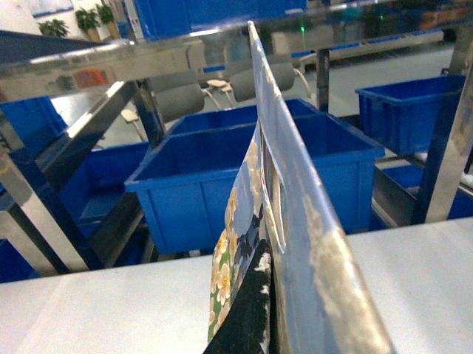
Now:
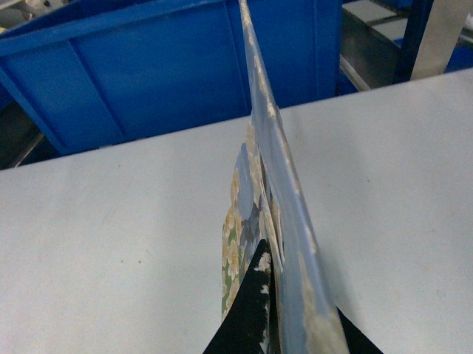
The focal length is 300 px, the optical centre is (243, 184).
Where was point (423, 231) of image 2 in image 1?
[453, 332]
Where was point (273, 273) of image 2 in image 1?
on the gripper
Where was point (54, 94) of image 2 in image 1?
[173, 213]
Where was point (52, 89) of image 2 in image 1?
[173, 210]
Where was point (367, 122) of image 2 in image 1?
[401, 251]
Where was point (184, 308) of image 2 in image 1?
out of view
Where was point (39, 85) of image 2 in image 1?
[166, 207]
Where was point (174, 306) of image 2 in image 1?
out of view
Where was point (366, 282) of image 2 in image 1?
out of view
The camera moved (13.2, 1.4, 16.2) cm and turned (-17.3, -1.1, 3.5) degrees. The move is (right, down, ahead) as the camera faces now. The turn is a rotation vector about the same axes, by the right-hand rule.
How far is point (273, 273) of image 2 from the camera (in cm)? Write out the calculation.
In image 1: it moves with the camera, so can't triangulate
Depth: about 7.9 cm
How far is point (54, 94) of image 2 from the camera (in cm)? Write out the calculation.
In image 1: (173, 213)
Lens distortion: small
Without the rotation = (173, 213) rotated by (17.3, 1.1, -3.5) degrees = (177, 126)
Shift in x = 177 - 54 = 123 px
Pixels from centre = 177 - 243 = -66 px
Depth = (focal length * move right - pixels from centre * move ahead) / shift = (300 * 13.2 - (-66) * 16.2) / 123 = (3960 - (-1069.2)) / 123 = 5029.2 / 123 = 40.9 cm
